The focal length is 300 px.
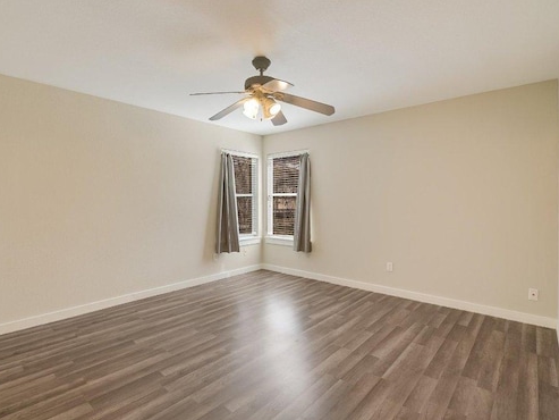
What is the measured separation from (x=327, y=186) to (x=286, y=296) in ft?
6.19

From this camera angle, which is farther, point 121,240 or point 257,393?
point 121,240

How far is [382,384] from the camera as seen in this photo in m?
2.28

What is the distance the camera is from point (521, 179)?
3474 millimetres

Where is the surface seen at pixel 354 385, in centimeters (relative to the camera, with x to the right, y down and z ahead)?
(52, 125, 225)

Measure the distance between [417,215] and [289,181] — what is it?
2283 millimetres

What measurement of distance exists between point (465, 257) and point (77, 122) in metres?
4.87

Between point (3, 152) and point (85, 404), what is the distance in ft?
8.44

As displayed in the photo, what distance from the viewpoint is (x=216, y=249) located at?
493 centimetres

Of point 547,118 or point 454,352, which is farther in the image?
point 547,118

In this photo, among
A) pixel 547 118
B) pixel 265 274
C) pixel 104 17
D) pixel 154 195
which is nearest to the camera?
pixel 104 17

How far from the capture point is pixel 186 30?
215cm

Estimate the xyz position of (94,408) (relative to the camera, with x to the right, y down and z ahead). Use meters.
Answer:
(-1.20, 1.27, 1.90)

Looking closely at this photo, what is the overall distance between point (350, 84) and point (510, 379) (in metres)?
2.90

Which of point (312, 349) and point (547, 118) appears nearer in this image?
point (312, 349)

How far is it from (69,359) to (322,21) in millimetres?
3339

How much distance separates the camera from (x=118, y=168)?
12.3ft

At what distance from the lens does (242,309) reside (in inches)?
147

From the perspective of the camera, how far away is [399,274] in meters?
4.32

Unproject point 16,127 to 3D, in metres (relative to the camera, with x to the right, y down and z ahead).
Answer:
(-2.74, -0.85, 2.91)

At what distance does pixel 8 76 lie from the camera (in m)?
2.84

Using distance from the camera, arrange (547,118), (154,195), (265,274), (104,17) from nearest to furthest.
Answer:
(104,17) → (547,118) → (154,195) → (265,274)

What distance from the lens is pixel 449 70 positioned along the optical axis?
303 cm
